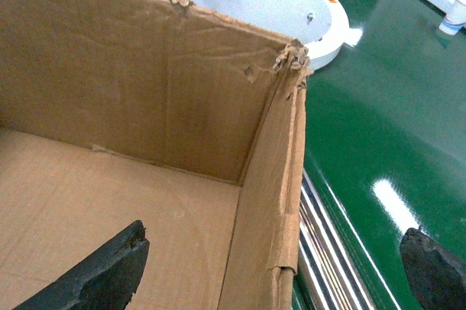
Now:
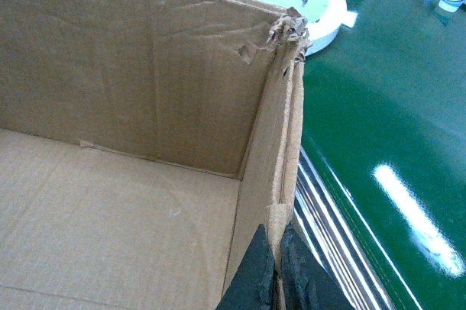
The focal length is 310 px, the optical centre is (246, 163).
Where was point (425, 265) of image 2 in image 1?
hidden
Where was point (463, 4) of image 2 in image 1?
[462, 28]
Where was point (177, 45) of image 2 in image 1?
[186, 63]
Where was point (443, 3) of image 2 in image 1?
[443, 26]
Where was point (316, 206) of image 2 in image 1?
[310, 216]
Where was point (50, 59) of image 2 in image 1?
[71, 70]
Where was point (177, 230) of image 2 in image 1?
[178, 232]
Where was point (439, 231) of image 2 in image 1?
hidden
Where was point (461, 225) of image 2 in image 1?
[449, 240]
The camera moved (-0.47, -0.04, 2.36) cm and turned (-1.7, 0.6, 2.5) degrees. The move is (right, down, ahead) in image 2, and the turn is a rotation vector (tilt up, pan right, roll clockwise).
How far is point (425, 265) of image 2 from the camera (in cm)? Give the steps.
Same point in image 1: hidden, so can't triangulate
Depth by eye ≈ 35.1 cm
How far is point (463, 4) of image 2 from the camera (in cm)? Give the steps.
Same point in image 1: (462, 28)
Lens distortion: small
Without the rotation = (462, 28) rotated by (1.7, -0.6, -2.5) degrees = (454, 9)
Disparity in x = 454 - 463 = -9 px, too small to triangulate
Depth by eye ≈ 92.6 cm
